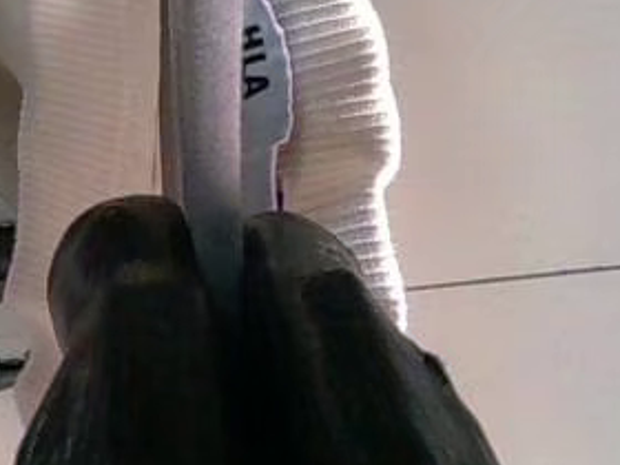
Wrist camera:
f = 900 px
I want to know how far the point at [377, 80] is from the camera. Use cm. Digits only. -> 13.2
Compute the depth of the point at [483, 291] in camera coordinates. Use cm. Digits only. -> 84.4
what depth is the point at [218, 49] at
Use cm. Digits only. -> 7.9
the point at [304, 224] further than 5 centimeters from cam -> Yes.
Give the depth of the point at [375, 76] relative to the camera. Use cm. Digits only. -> 13.2
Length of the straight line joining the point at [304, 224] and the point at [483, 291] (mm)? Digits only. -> 773
